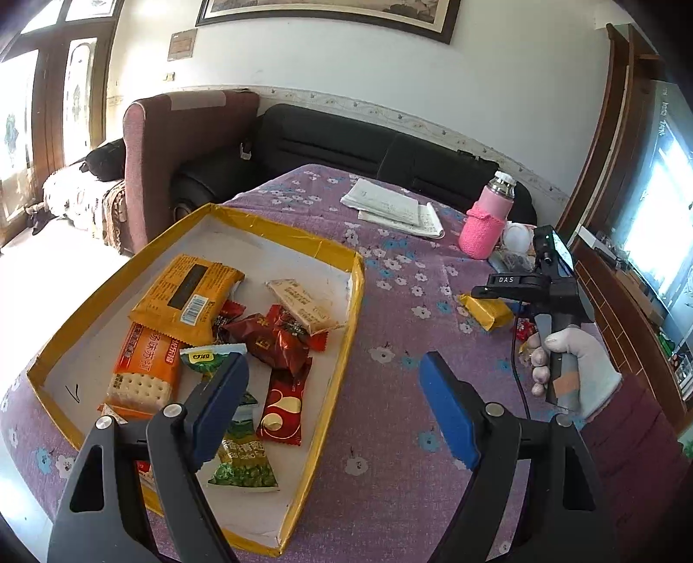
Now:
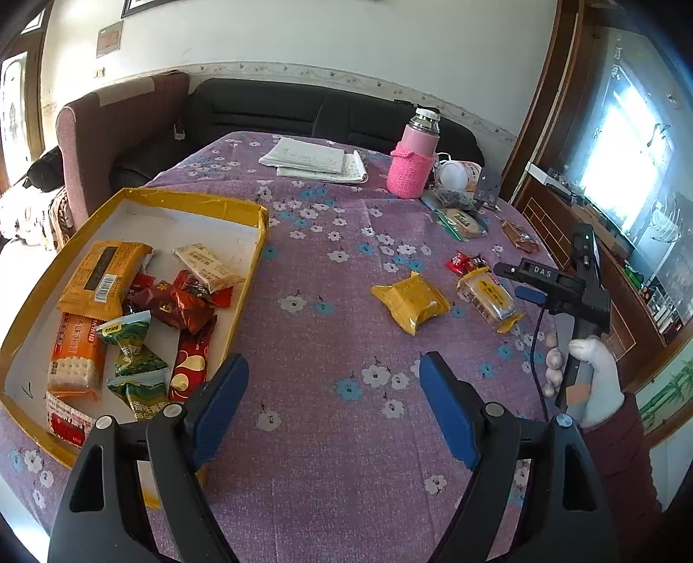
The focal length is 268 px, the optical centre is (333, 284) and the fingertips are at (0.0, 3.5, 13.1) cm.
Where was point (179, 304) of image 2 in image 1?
[281, 343]
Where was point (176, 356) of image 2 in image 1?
[267, 394]
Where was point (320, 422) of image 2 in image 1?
[402, 470]
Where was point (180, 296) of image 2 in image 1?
[282, 335]
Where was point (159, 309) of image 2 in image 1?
[255, 344]
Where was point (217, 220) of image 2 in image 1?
[307, 257]
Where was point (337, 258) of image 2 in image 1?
[420, 314]
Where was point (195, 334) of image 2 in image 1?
[294, 375]
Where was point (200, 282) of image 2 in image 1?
[298, 322]
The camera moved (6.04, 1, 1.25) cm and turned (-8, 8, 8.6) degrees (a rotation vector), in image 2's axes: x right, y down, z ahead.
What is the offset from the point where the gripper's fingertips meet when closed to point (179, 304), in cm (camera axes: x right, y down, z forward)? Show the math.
In image 1: (281, 343)
Lens distortion: too large to triangulate
Depth by eye: about 19.1 cm
Right of the camera: about -12.5 cm
Down from the camera: about 1.6 cm
From the fingertips = (right, down, depth) - fingertips = (-12.5, 1.6, 19.1) - (0.0, 3.5, 13.1) = (-12.5, -1.9, 6.0) cm
Would the fingertips close on that exact spot? no
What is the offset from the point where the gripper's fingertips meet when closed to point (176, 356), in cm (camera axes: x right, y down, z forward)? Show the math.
In image 1: (267, 394)
Lens distortion: too large to triangulate
Depth by eye: about 18.9 cm
Right of the camera: about -13.1 cm
Down from the camera: about 6.0 cm
From the fingertips = (right, down, depth) - fingertips = (-13.1, 6.0, 18.9) - (0.0, 3.5, 13.1) = (-13.1, 2.5, 5.8) cm
Would the fingertips close on that exact spot? no
